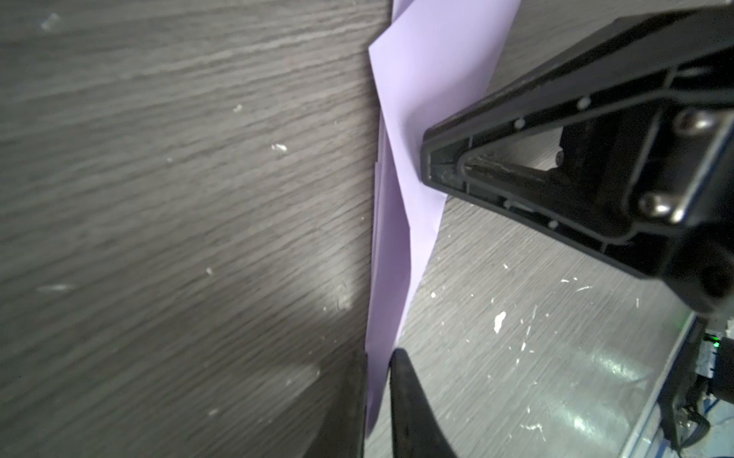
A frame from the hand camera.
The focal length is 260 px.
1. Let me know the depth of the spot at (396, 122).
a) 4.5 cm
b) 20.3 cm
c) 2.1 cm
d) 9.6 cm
d) 9.6 cm
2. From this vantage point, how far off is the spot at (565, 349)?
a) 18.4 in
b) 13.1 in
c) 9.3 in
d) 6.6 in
d) 6.6 in
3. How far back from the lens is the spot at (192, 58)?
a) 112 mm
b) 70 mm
b) 70 mm
